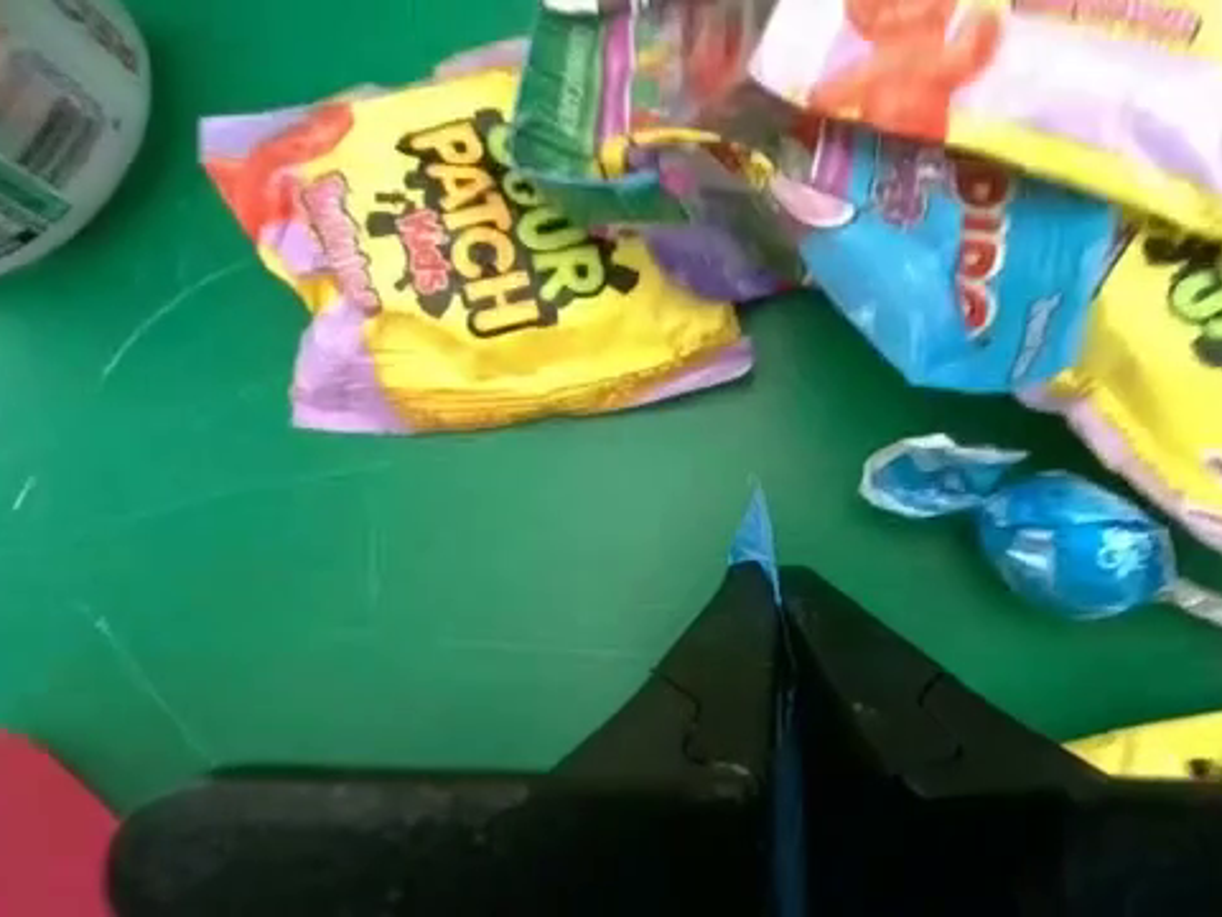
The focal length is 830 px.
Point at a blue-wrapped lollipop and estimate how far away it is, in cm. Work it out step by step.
Position in the image: (1067, 541)
Endpoints: (1098, 617), (1149, 514)
Size in pixels = √((1149 − 1098)² + (617 − 514)²) = 115 px
Real size ≈ 1.5 cm
Depth = focal length × real size / size in pixels = 830 × 1.5 / 115 = 10.8 cm
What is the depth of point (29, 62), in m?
0.12
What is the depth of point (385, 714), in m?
0.13
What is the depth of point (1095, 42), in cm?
10.6
